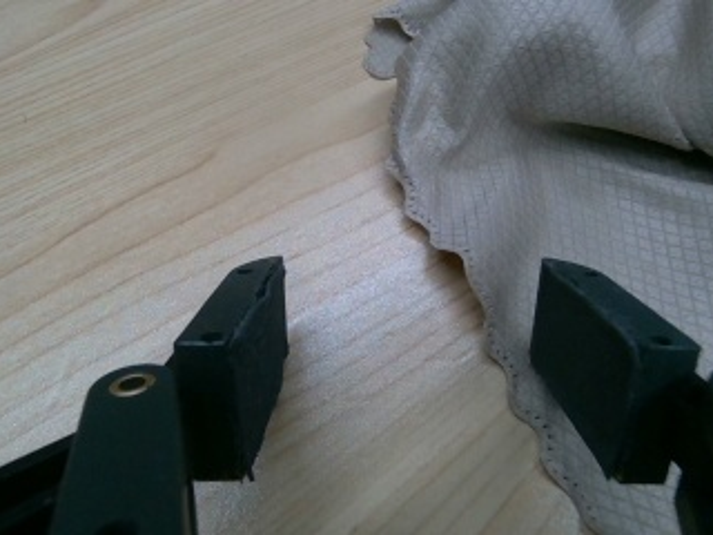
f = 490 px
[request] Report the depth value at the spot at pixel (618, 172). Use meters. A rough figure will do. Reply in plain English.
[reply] Roughly 0.12 meters.
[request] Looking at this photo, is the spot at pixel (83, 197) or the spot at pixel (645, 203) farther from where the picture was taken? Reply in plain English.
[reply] I think the spot at pixel (83, 197).
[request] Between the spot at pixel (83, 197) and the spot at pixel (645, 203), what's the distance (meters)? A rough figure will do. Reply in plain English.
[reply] The distance is about 0.14 meters.
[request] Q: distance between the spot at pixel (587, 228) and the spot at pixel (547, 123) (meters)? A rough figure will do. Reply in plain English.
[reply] Estimated: 0.03 meters.
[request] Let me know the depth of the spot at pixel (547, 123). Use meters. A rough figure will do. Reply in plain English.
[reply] 0.12 meters from the camera.
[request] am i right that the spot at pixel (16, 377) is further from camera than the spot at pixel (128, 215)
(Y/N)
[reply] N.
